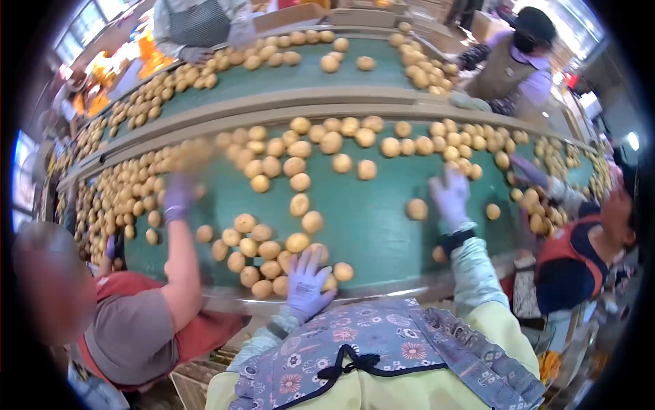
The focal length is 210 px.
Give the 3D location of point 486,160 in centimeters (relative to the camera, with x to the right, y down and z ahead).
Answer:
(57.2, -15.0, 62.6)

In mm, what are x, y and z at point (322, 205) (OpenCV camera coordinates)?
(-34, 12, 596)

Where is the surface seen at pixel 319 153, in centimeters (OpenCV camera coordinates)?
(-4.5, -13.7, 59.6)

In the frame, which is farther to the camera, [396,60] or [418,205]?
[396,60]

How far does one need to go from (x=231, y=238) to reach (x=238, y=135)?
0.325 m

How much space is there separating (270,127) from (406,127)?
0.430m

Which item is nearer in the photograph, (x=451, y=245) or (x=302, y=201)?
(x=451, y=245)

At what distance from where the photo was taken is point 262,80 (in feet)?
2.296

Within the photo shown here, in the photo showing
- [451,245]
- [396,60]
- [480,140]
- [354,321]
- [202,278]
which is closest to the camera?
[354,321]

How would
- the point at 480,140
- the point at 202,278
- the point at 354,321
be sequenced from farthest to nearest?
the point at 480,140 > the point at 202,278 > the point at 354,321

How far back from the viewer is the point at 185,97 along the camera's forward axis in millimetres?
694

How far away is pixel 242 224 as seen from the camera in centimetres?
53.2

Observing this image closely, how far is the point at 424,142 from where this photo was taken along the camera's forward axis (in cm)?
59.6

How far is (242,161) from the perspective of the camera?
1.948 ft

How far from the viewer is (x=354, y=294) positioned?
1.712 ft

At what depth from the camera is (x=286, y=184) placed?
608 millimetres

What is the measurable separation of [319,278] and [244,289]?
0.901 feet

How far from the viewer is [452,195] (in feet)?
1.536

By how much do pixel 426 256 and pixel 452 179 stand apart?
22.9 centimetres

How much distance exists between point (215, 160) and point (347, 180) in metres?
0.427

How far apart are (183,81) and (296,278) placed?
0.988m

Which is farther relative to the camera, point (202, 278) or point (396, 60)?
point (396, 60)

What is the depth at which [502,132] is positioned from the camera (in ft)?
2.147
